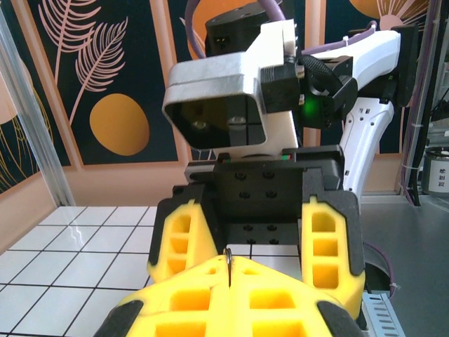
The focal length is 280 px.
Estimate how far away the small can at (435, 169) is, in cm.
68.6
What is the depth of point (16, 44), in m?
0.719
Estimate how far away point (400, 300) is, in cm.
45.2
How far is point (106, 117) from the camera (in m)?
0.779
